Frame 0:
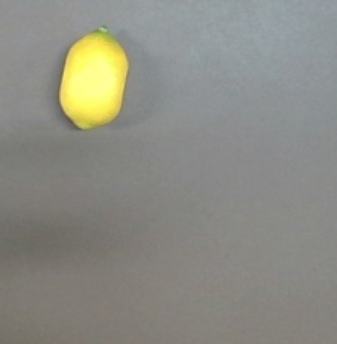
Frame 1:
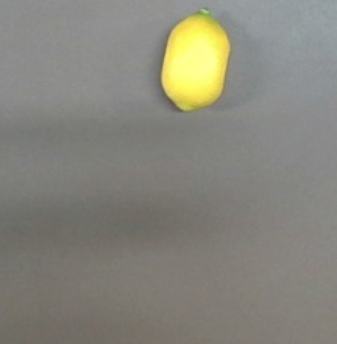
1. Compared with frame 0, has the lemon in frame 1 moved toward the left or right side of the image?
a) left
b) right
b)
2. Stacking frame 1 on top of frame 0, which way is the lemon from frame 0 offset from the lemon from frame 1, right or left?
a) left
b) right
a)
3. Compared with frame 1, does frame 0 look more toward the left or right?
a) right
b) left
a)
